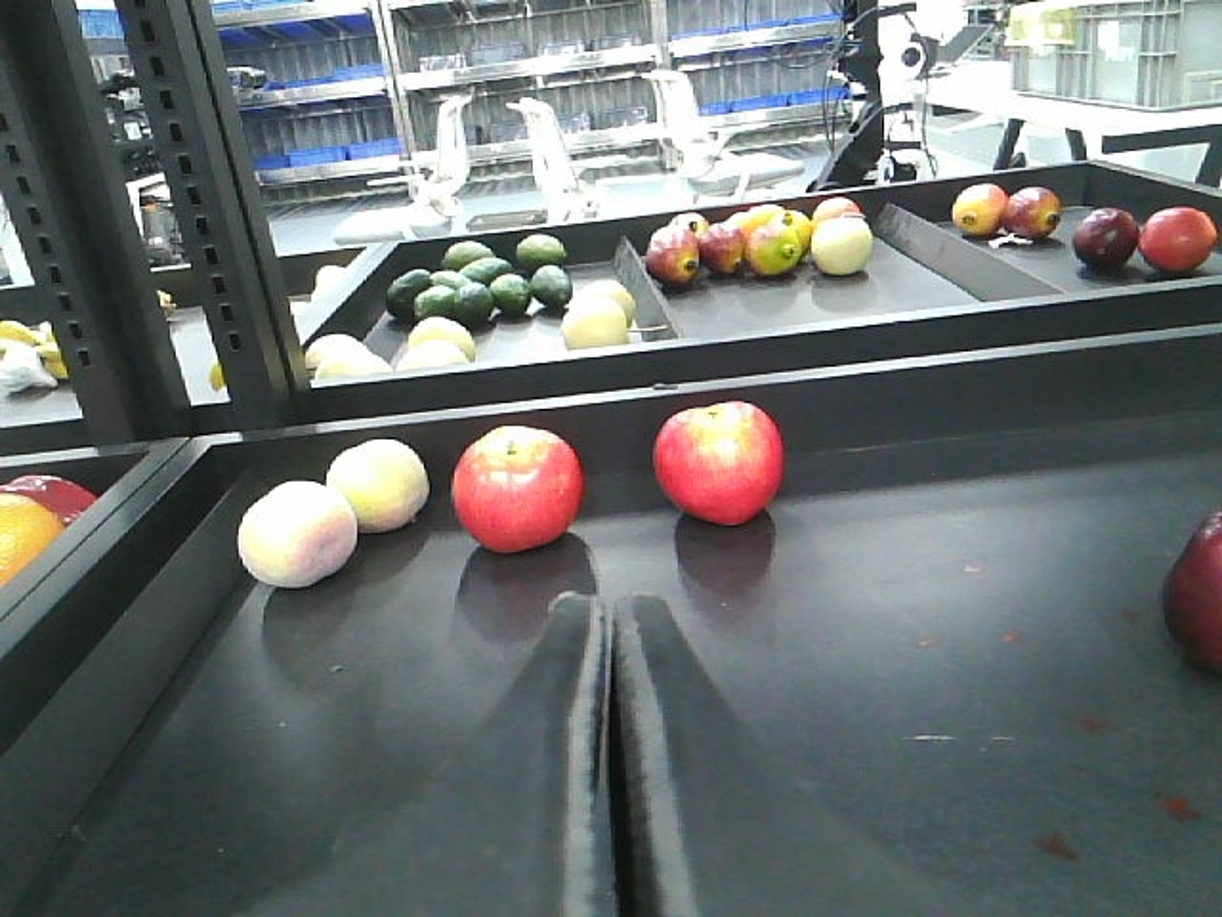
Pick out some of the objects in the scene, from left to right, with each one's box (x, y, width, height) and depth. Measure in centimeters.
red apple: [0, 476, 97, 49], 77.9 cm
black tray: [0, 327, 1222, 588], 54.1 cm
red apple: [451, 426, 133, 128], 68.4 cm
dark red apple: [645, 225, 54, 62], 136.4 cm
red apple: [653, 401, 130, 124], 68.8 cm
dark red apple: [699, 222, 46, 53], 139.2 cm
red apple: [811, 197, 50, 34], 146.5 cm
red apple: [951, 183, 57, 54], 141.6 cm
dark red apple: [1002, 185, 60, 56], 135.7 cm
dark red apple: [1071, 208, 69, 61], 117.5 cm
red apple: [1138, 206, 80, 67], 112.4 cm
dark red apple: [1163, 510, 59, 164], 49.1 cm

